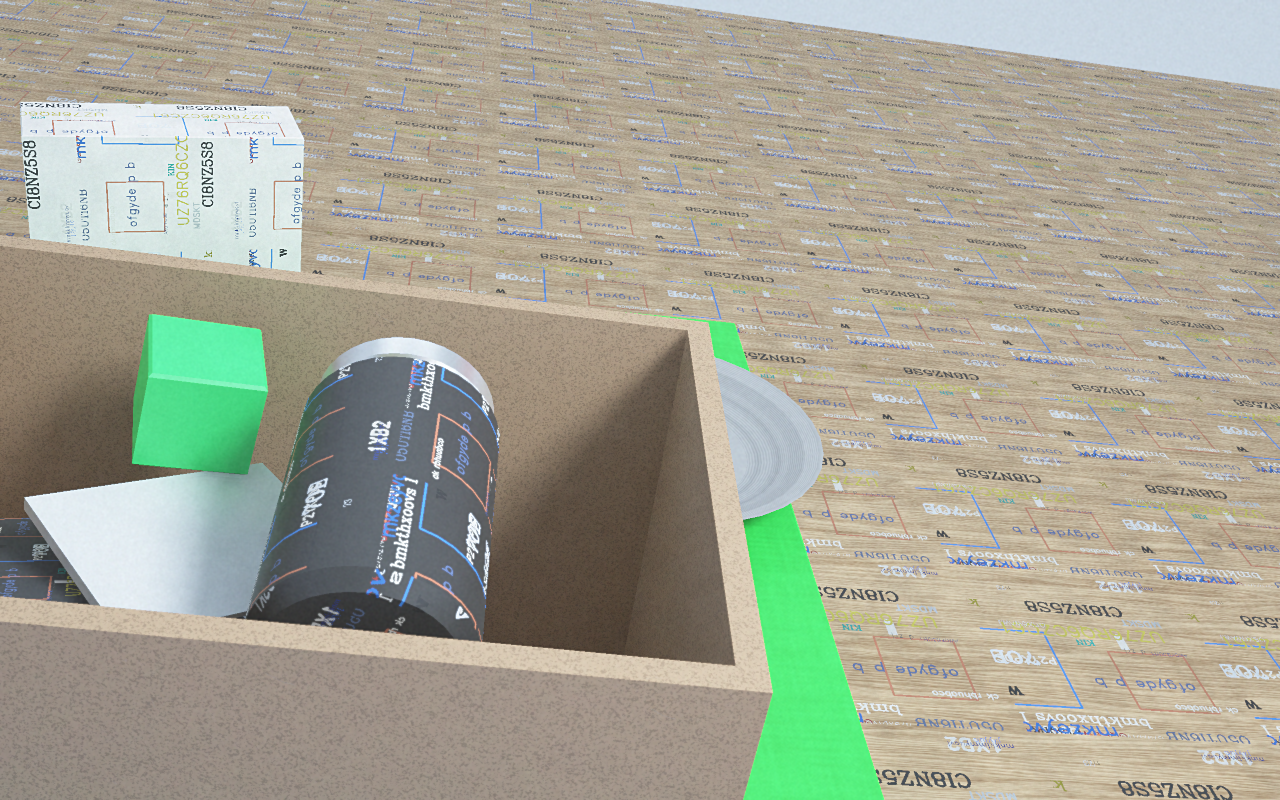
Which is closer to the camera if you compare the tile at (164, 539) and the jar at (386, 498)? The jar
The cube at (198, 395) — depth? Approx. 0.56 meters
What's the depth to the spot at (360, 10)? Approx. 4.20 meters
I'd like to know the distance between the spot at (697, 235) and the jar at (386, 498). Approx. 2.62 meters
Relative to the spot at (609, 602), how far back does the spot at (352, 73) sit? Approx. 2.93 meters
